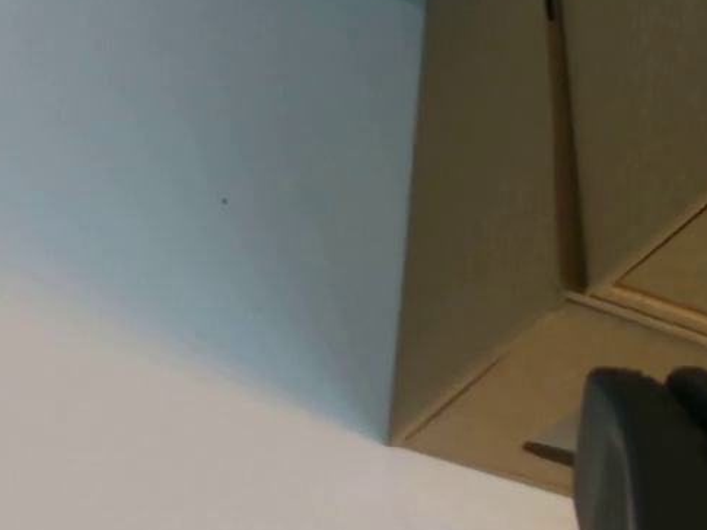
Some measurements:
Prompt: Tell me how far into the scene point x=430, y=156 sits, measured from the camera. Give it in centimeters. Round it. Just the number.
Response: 45

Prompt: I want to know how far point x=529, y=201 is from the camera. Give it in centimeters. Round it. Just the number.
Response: 32

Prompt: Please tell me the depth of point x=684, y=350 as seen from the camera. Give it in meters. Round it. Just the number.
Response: 0.30

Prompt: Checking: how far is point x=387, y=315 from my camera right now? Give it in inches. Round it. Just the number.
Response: 17

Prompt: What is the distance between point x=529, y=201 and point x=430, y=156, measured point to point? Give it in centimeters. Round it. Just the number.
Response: 13

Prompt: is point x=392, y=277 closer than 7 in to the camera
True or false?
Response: false

